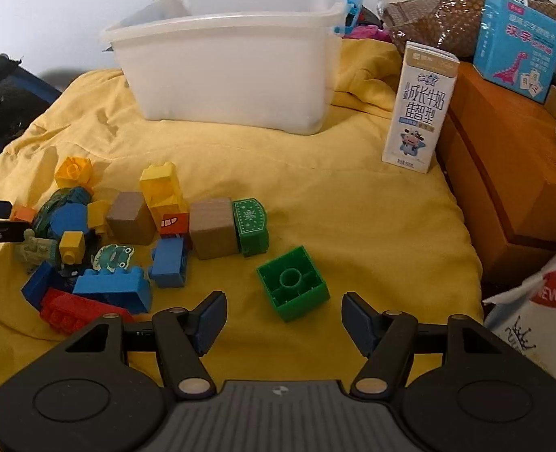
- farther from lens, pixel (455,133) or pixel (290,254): Pixel (455,133).
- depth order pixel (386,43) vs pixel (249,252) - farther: Pixel (386,43).
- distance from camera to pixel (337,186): 9.6 in.
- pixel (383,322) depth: 3.6 in.
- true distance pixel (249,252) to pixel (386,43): 12.6 in.
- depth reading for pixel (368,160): 10.9 in.
